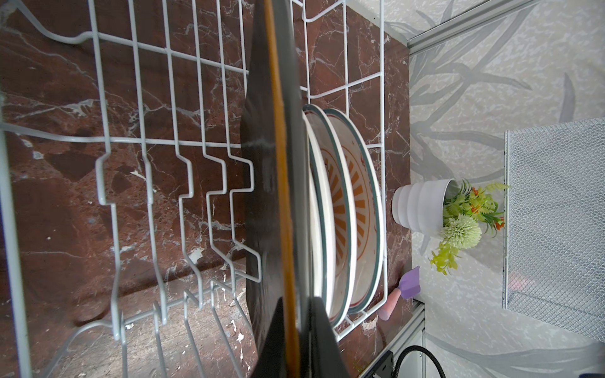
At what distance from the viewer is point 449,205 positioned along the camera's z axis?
0.438m

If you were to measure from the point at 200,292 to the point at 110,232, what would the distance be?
106 millimetres

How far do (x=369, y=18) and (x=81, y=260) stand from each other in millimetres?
589

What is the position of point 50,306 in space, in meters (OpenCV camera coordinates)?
(-0.205, 0.090, 0.173)

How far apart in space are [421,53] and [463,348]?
797 mm

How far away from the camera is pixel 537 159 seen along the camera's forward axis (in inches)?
17.27

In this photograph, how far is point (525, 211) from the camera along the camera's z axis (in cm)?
46.1

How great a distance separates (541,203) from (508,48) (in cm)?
32.9

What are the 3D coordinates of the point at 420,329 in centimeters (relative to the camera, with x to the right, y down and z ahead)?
(36.9, 41.1, 65.8)

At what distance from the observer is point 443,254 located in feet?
1.461

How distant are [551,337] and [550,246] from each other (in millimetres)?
201

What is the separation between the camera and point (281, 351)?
6.5 centimetres

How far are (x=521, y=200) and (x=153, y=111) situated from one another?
684 millimetres

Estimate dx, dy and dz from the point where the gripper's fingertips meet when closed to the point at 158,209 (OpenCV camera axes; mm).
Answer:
(-146, -31, 124)

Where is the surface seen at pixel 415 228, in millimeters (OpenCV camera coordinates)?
(263, 87, 491)

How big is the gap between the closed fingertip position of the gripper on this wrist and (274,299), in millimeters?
22

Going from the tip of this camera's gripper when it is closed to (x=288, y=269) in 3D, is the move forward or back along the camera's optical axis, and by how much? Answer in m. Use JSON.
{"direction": "back", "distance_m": 0.032}

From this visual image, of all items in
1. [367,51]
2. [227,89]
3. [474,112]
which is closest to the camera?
[227,89]

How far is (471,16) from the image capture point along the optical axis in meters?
0.499

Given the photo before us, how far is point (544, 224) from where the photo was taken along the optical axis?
44.8 centimetres

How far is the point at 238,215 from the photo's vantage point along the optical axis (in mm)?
273

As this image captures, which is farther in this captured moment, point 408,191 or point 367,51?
point 408,191

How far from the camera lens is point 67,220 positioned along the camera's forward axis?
17.7cm

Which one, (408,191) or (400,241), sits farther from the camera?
(400,241)

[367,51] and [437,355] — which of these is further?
[437,355]

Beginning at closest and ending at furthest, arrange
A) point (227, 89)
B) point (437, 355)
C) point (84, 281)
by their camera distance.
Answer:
point (84, 281)
point (227, 89)
point (437, 355)

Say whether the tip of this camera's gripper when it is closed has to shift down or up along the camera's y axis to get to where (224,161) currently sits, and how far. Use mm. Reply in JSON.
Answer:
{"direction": "up", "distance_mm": 81}
